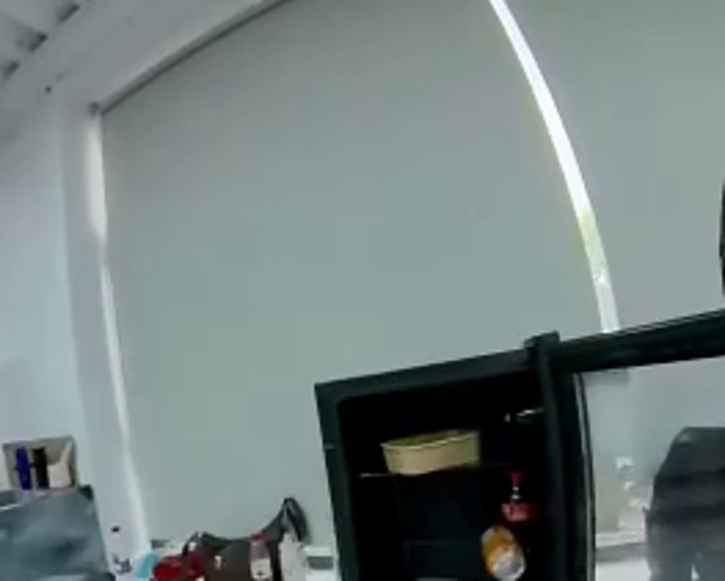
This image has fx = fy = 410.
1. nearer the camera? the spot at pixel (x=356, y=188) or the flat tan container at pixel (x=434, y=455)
The flat tan container at pixel (x=434, y=455), I think.
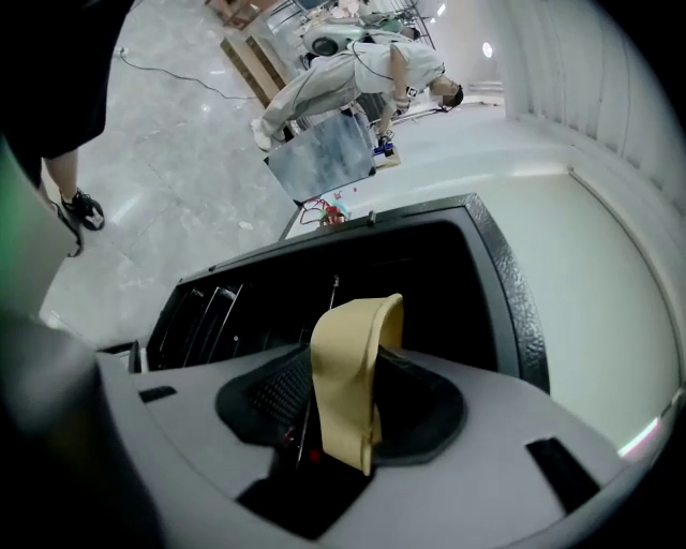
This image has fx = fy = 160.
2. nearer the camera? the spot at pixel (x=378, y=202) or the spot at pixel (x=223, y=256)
The spot at pixel (x=223, y=256), I think.
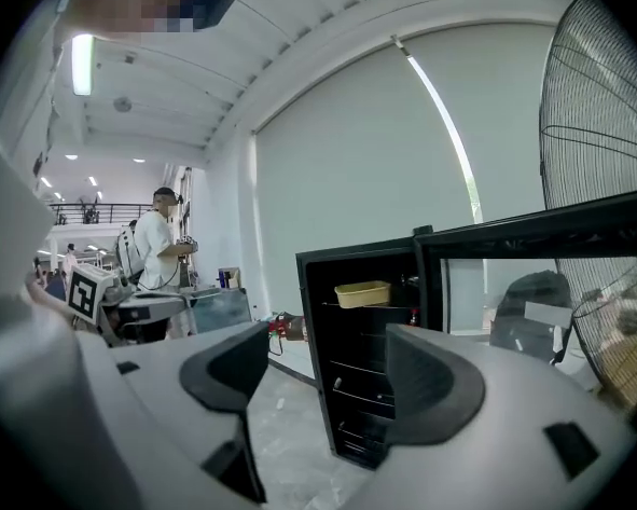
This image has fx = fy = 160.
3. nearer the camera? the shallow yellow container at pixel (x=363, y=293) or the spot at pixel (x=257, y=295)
The shallow yellow container at pixel (x=363, y=293), I think.
